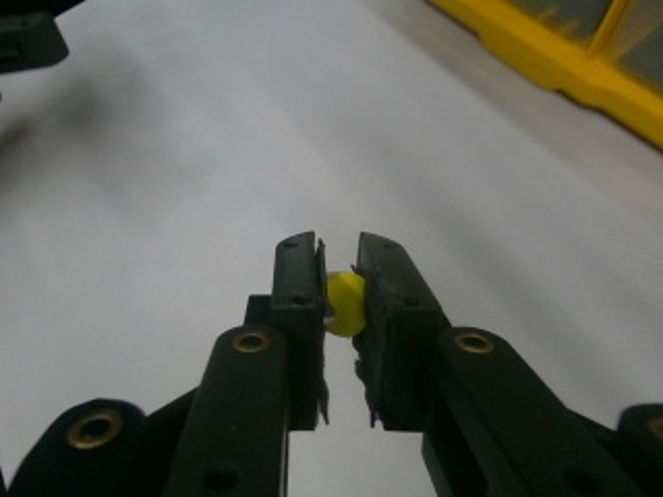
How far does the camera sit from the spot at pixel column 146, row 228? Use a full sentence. In camera coordinates, the spot at pixel column 146, row 228 has a depth of 27.4 cm.
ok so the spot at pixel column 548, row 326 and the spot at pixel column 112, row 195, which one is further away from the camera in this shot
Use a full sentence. Of the spot at pixel column 548, row 326 and the spot at pixel column 112, row 195, the one farther from the camera is the spot at pixel column 112, row 195.
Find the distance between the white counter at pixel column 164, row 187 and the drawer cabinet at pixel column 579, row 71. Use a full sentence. The Euclidean distance from the white counter at pixel column 164, row 187 to the drawer cabinet at pixel column 579, row 71 measures 25.0 cm.
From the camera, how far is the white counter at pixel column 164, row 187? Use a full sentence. The white counter at pixel column 164, row 187 is at a depth of 28.6 cm.
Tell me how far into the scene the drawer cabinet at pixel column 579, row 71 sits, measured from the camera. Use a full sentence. Measured from the camera, the drawer cabinet at pixel column 579, row 71 is 25.4 cm away.
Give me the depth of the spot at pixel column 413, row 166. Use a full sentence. The estimated depth of the spot at pixel column 413, row 166 from the camera is 27.0 cm.
